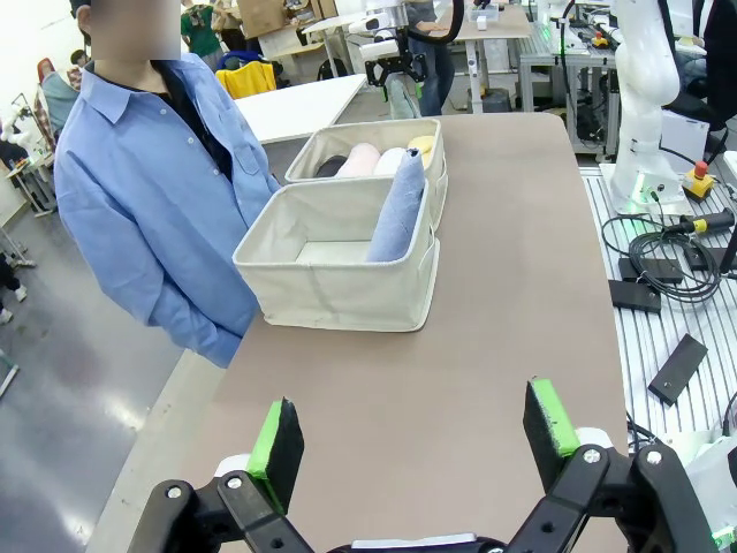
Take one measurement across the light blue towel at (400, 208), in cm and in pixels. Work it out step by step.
Actual span ≈ 5.4 cm
Opposite edges: (384, 203), (417, 214)
Apparent span = √((417 - 384)² + (214 - 203)²) = 35 px
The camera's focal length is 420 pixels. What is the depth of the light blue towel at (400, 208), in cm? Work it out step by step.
Distance = focal length · actual span / apparent span = 420 · 5.4 / 35 = 64.8 cm
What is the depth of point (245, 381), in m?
0.62
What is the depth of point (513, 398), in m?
0.51
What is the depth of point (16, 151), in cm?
339.5
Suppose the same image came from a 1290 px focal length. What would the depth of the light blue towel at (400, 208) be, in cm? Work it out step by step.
Distance = focal length · actual span / apparent span = 1290 · 5.4 / 35 = 199.0 cm
